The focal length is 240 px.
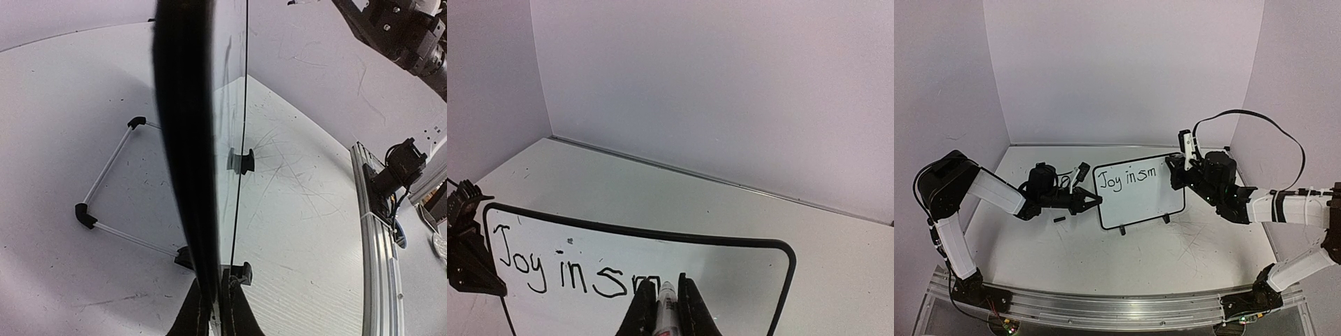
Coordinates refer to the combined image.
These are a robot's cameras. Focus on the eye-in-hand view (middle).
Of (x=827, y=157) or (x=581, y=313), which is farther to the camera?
(x=827, y=157)

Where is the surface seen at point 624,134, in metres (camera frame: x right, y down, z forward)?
(-0.114, -0.095, 0.671)

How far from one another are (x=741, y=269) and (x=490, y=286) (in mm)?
269

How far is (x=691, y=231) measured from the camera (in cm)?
43.8

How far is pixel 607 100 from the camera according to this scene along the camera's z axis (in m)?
0.639

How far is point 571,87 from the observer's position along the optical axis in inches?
26.62

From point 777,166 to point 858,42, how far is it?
322 mm

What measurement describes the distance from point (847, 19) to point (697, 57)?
32.0 centimetres

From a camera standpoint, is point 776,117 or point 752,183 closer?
point 776,117

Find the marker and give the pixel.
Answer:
(667, 305)

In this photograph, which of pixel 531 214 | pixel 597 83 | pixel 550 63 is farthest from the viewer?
pixel 550 63

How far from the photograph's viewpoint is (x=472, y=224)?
241mm

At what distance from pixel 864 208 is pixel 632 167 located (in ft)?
1.993

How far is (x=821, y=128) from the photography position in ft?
1.375

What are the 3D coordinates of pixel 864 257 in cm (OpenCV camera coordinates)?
(39.5, 17.6, 34.1)

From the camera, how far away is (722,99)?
19.47 inches

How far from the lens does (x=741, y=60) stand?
0.432m

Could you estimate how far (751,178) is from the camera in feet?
1.827
